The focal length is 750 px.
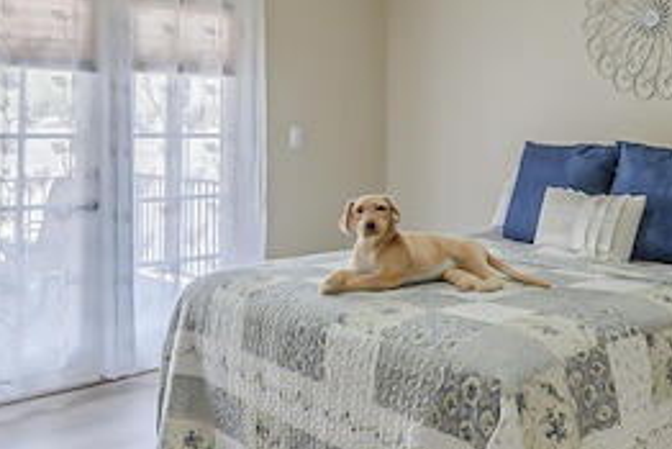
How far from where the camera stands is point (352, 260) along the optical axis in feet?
7.65

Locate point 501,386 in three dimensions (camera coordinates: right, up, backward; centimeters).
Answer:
(36, -34, -160)

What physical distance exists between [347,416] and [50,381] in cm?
208

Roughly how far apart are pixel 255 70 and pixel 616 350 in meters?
2.66

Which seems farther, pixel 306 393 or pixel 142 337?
pixel 142 337

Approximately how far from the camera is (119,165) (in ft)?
11.8

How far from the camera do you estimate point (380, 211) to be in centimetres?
226

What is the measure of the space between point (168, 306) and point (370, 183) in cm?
151

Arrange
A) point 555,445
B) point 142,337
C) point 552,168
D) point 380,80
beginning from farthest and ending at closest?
1. point 380,80
2. point 142,337
3. point 552,168
4. point 555,445

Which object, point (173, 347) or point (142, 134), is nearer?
point (173, 347)

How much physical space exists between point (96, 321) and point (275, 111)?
1.45 meters

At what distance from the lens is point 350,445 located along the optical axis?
196 cm

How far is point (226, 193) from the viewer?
4.02 m

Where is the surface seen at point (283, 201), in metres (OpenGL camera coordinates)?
(-0.28, 0.14, -4.32)

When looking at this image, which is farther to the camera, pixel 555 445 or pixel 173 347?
pixel 173 347

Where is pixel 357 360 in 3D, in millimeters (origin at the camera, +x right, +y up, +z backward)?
(63, -337, -1935)

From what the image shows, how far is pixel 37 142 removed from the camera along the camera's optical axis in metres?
3.42

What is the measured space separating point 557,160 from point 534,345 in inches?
65.5

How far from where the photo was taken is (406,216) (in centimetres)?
468

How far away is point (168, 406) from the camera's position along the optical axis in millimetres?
2563

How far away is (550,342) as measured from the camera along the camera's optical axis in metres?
1.75

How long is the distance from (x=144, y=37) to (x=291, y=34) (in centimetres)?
91

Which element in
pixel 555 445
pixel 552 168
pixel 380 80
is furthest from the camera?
pixel 380 80
